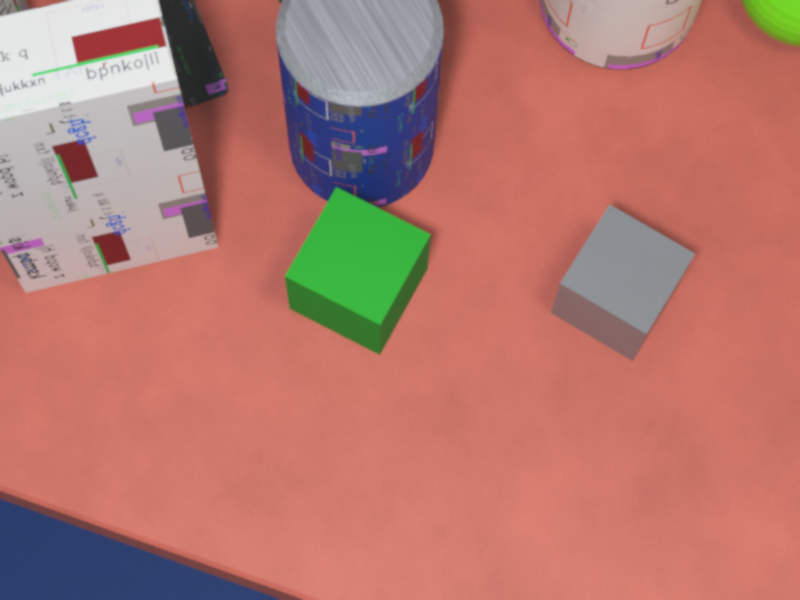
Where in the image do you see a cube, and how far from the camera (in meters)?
[357, 270], 0.759 meters

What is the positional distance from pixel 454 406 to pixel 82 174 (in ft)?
0.65

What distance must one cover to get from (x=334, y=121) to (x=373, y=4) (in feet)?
0.16

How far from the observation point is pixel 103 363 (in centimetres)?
79.2

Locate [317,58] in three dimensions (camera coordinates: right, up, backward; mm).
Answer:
(-32, 94, -705)

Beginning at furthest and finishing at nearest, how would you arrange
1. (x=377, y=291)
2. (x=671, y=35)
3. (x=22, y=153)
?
1. (x=671, y=35)
2. (x=377, y=291)
3. (x=22, y=153)

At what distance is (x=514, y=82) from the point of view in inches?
32.93

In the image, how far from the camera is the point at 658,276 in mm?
764

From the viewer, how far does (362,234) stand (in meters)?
0.76

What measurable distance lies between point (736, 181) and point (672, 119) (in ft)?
0.14

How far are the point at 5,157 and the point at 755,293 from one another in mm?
338

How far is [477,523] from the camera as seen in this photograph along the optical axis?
0.77 metres

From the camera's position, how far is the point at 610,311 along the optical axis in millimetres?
759

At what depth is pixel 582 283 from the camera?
0.76m

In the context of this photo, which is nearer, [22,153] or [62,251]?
[22,153]

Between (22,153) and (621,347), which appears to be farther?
(621,347)

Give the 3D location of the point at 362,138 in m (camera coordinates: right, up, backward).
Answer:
(-0.015, 0.065, -0.734)

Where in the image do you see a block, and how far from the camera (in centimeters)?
(621, 282), 76.3 centimeters

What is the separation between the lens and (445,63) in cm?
83.9
